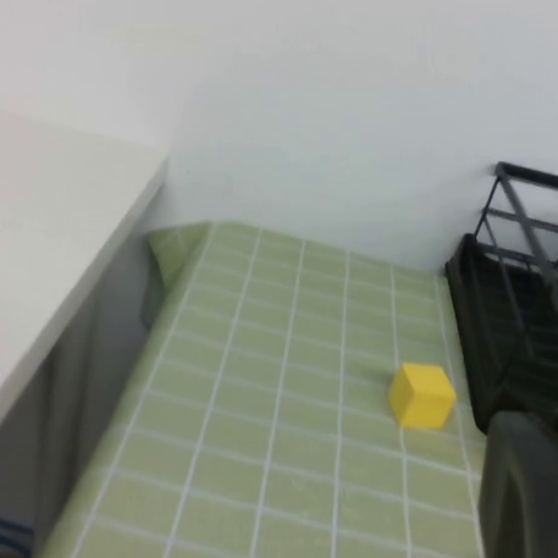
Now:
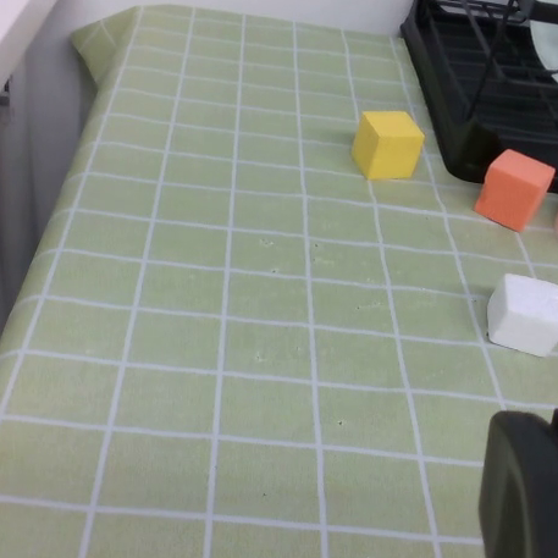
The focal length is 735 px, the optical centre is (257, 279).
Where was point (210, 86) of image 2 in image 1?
[266, 310]
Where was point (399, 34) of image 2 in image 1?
[443, 273]
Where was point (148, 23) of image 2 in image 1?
[218, 242]
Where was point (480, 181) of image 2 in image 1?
hidden
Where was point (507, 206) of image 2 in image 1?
hidden
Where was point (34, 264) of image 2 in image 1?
[87, 480]
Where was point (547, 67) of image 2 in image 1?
out of view
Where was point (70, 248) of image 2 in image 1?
[121, 468]
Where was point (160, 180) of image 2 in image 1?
[210, 404]
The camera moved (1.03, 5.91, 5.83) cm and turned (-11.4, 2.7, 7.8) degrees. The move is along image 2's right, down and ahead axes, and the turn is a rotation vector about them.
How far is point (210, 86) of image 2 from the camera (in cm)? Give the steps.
Same point in image 1: (266, 310)
Lens distortion: small
With the camera's turn undone = (266, 310) rotated by (11.4, -2.7, -7.8) degrees = (225, 164)
Parallax in y = 164 - 86 = 78 px
Pixels from centre = 164 - 279 = -115 px
Depth = (focal length * move down - pixels from centre * move ahead) / parallax = (735 * 5.91 - (-115) * 5.83) / 78 = (4343.85 - (-670.45)) / 78 = 5014.3 / 78 = 64.3 cm
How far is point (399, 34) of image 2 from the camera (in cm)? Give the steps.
Same point in image 1: (443, 273)
Lens distortion: small
With the camera's turn undone = (443, 273) rotated by (11.4, -2.7, -7.8) degrees = (398, 102)
Parallax in y = 102 - 34 = 68 px
Pixels from centre = 102 - 279 = -177 px
Depth = (focal length * move down - pixels from centre * move ahead) / parallax = (735 * 5.91 - (-177) * 5.83) / 68 = (4343.85 - (-1031.91)) / 68 = 5375.76 / 68 = 79.1 cm
